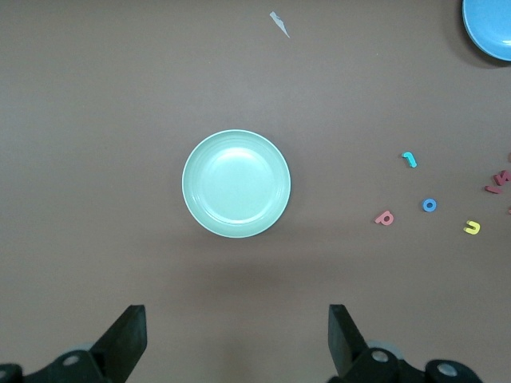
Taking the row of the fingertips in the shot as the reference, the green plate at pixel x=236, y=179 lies above it.
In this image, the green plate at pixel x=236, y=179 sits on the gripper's left.
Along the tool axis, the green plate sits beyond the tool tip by 0.424 m.
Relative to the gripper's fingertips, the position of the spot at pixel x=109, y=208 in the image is higher.
